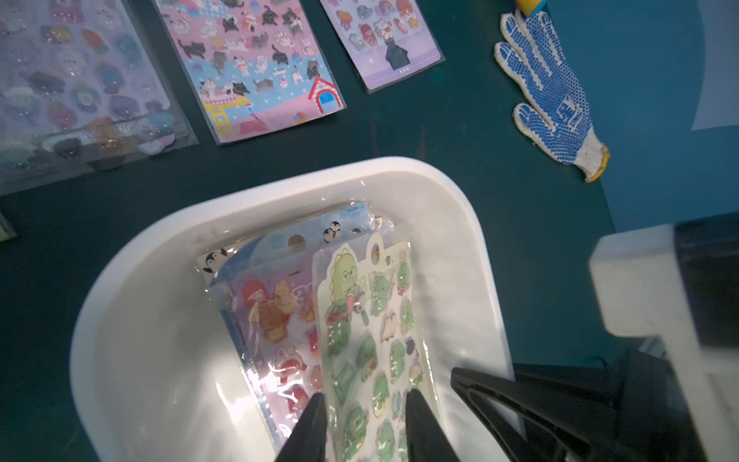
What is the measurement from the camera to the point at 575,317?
1.051 ft

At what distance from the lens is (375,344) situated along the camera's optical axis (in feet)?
0.474

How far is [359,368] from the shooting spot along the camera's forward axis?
5.36 inches

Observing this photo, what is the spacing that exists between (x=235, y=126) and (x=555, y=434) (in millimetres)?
247

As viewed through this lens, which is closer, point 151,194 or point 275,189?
point 275,189

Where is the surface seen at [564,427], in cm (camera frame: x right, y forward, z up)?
(9.4, 12.2, -8.1)

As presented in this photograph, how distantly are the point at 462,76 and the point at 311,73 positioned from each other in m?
0.162

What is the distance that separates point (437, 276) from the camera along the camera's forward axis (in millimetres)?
163

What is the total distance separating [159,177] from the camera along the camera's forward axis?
0.155 metres

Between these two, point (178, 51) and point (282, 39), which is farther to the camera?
point (282, 39)

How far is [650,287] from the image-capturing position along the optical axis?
0.278 ft

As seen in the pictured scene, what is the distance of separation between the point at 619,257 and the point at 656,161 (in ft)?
1.327

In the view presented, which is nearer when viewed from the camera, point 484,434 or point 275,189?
point 275,189

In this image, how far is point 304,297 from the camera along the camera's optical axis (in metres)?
0.129

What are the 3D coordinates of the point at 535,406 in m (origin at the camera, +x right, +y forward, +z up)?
(0.087, 0.132, -0.077)

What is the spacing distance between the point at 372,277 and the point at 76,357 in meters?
0.110

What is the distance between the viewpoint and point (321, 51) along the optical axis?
205 millimetres

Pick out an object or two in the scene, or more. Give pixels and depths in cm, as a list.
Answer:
- pink sheet (275, 315): 12.6 cm
- blue penguin sheet (336, 228): 13.1 cm
- blue-dotted work glove (552, 99): 32.6 cm
- green dinosaur sheet (372, 340): 14.3 cm
